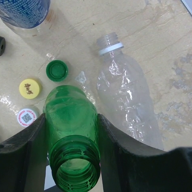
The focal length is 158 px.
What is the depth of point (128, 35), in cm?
22.8
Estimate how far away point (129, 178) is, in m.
0.06
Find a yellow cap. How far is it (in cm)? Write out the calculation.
Position in the image: (30, 87)
Edges: (21, 82), (38, 95)
Size in the image = √((38 − 21)² + (95 − 82)²) = 21 px
Real size ≈ 2.9 cm
Depth = focal length × real size / size in the image = 158 × 2.9 / 21 = 21.8 cm
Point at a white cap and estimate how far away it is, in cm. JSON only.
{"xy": [27, 117], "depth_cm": 23.0}
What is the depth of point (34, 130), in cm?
10.0
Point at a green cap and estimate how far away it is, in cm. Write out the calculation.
Position in the image: (57, 70)
Edges: (46, 70), (67, 70)
Size in the image = 67 − 46 = 21 px
Real size ≈ 3.1 cm
Depth = focal length × real size / size in the image = 158 × 3.1 / 21 = 23.3 cm
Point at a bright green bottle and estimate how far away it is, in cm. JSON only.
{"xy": [72, 132], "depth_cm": 10.7}
